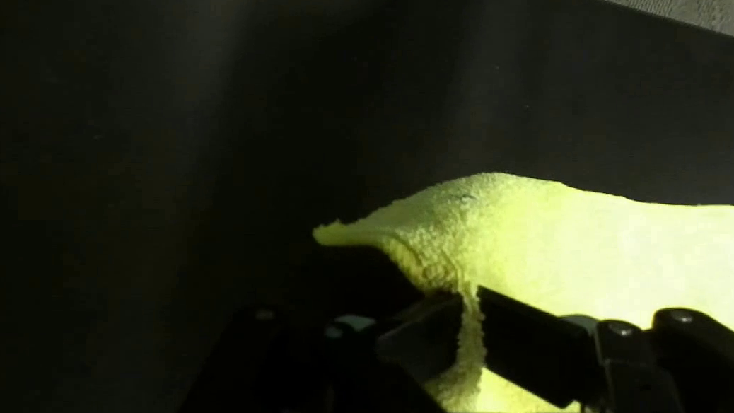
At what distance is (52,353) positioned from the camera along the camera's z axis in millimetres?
251

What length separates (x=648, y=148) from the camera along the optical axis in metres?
0.325

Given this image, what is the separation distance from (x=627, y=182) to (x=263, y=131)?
219mm

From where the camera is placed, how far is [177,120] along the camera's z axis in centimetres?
28.4

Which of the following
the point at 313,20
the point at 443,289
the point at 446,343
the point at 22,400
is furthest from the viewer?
the point at 313,20

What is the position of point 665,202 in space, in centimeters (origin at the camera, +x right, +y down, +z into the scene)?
(18.1, -0.2, 31.9)

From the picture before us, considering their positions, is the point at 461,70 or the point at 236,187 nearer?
the point at 236,187

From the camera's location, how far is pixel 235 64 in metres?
0.295

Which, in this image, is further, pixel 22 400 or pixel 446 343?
pixel 22 400

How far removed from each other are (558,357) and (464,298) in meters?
0.052

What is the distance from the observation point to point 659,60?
0.339 meters

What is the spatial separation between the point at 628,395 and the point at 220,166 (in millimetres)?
236

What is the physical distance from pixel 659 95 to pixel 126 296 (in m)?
0.336

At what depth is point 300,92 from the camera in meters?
0.298

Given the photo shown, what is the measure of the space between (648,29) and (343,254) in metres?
0.247

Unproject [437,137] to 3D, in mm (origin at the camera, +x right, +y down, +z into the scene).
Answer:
(41, -40, 305)

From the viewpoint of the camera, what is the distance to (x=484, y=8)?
12.91 inches

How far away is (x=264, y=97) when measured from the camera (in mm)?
294

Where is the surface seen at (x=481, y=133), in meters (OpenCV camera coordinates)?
(0.068, -0.043, 0.310)

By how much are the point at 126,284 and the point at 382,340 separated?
19.3cm

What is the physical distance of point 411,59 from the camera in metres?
0.313

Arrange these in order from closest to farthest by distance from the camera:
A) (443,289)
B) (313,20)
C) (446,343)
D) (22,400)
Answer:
(446,343), (443,289), (22,400), (313,20)
